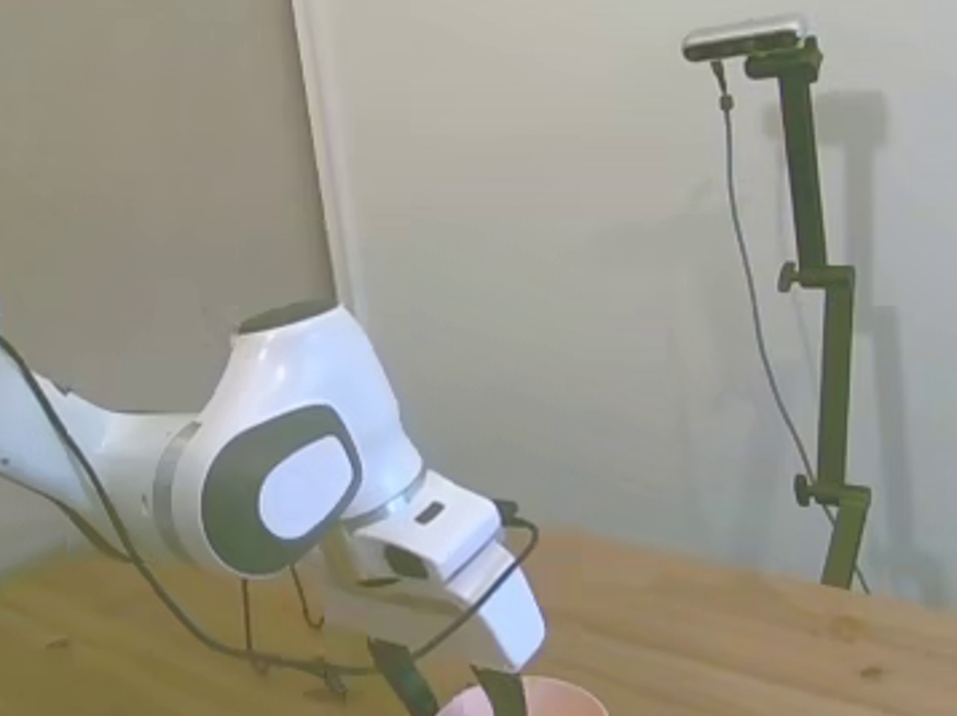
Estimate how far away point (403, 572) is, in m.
0.649
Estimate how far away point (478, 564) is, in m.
0.646
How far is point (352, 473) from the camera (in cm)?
61.6
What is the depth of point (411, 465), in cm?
67.0
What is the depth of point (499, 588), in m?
0.642
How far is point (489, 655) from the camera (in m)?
0.660
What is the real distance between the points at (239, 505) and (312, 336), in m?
0.113
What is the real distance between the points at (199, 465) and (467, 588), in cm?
18.0
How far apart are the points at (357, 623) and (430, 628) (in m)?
0.083
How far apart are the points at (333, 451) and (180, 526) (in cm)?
9.5
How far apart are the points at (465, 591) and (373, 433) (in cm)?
11.0
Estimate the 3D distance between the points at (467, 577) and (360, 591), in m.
0.124
